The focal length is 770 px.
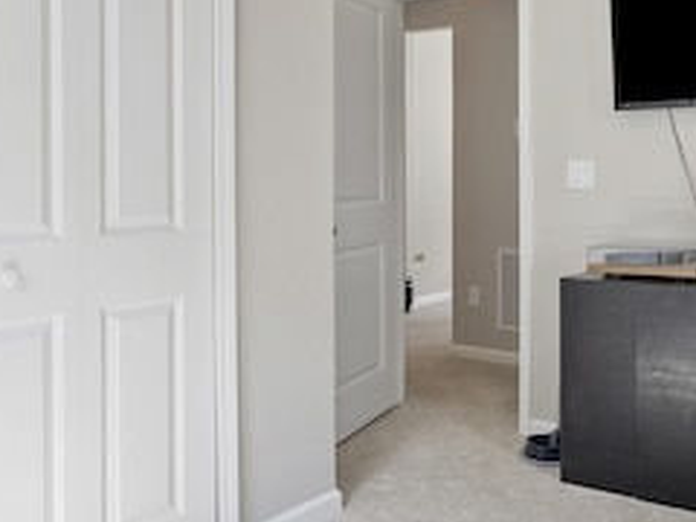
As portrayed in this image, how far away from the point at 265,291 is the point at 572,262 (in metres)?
1.43

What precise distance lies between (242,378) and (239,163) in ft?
2.19

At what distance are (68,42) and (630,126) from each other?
2.09m

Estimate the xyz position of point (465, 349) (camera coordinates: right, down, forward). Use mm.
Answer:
(814, 576, 5162)

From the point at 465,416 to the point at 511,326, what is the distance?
3.81ft

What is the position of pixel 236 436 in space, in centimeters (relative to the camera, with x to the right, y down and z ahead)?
(-30, 52, 258)

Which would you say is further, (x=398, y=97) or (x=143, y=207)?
(x=398, y=97)

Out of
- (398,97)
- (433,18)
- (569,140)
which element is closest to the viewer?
(569,140)

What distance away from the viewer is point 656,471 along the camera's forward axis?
8.88 ft

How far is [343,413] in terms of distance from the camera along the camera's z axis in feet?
12.1

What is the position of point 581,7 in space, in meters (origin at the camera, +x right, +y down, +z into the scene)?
(1.01, -1.11, 3.11)

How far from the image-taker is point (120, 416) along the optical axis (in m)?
2.33

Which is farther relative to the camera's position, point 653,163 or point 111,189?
point 653,163

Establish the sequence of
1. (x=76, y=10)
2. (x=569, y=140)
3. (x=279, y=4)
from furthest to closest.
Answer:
(x=569, y=140) > (x=279, y=4) > (x=76, y=10)

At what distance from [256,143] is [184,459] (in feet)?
3.15

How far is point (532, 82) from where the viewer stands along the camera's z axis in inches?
131

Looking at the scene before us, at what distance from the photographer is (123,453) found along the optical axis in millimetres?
2353

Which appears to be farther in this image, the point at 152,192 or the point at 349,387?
the point at 349,387

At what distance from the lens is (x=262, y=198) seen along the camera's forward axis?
8.53ft

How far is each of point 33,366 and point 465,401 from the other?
247cm

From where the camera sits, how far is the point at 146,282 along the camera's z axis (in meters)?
2.33

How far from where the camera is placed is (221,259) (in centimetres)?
249

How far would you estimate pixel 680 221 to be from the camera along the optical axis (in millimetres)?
2945
